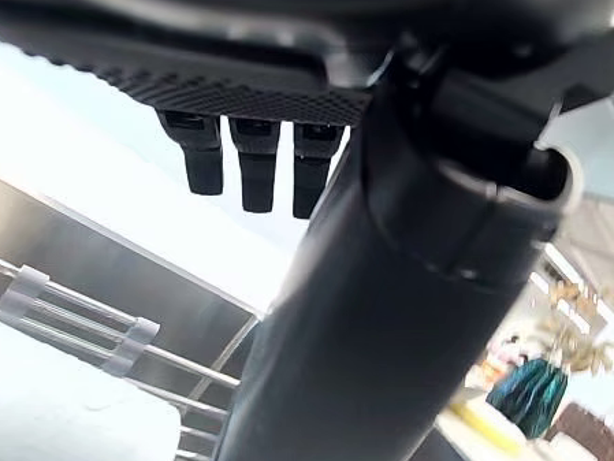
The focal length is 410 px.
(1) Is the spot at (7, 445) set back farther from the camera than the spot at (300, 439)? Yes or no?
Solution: Yes.
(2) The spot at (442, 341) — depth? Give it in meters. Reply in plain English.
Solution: The camera is 0.061 metres from the spot at (442, 341).
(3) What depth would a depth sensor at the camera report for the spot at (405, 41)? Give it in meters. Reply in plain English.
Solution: It's 0.049 metres away.
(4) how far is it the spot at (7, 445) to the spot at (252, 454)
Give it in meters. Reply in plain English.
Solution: Around 0.154 metres.
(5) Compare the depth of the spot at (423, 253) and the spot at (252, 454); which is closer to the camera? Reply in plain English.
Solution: Pretty sure it's the spot at (423, 253).
